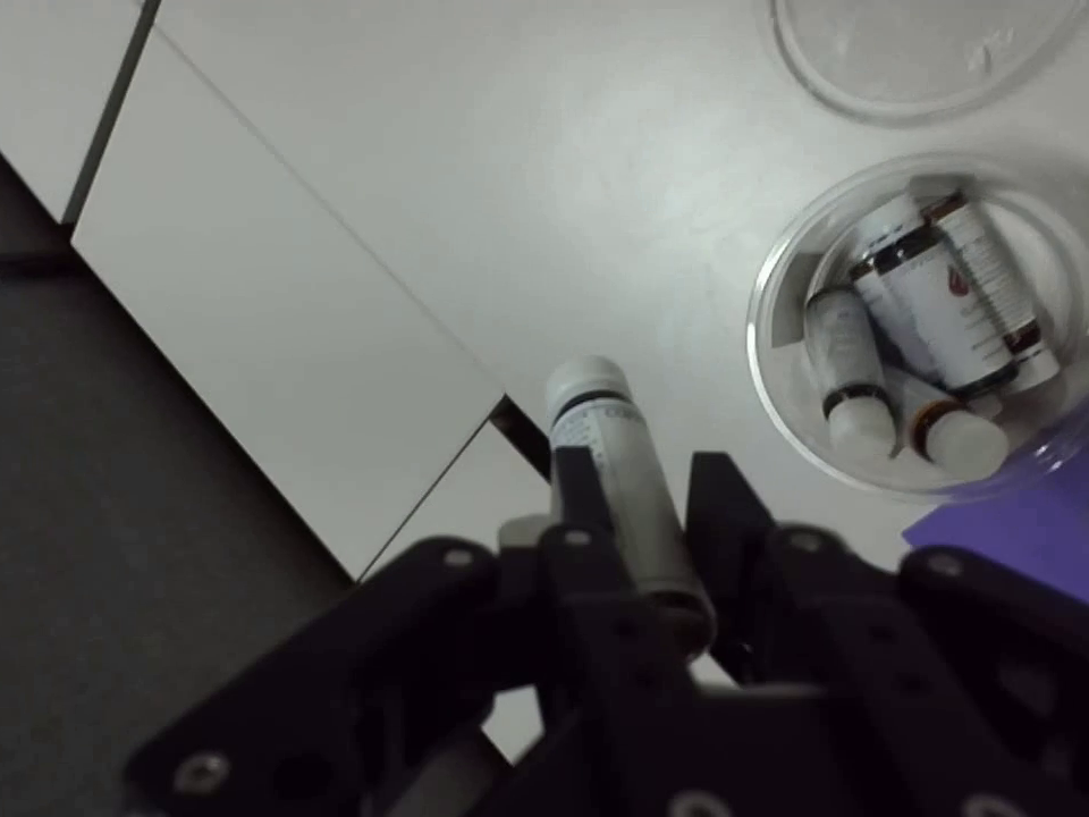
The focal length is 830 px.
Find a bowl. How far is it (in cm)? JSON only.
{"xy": [1049, 217], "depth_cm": 31.6}
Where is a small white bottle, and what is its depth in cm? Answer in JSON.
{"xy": [959, 440], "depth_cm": 29.0}
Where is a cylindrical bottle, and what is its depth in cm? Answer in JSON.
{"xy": [596, 415], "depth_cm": 18.9}
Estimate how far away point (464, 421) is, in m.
0.480
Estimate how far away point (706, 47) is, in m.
0.371
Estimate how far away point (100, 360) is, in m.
0.582
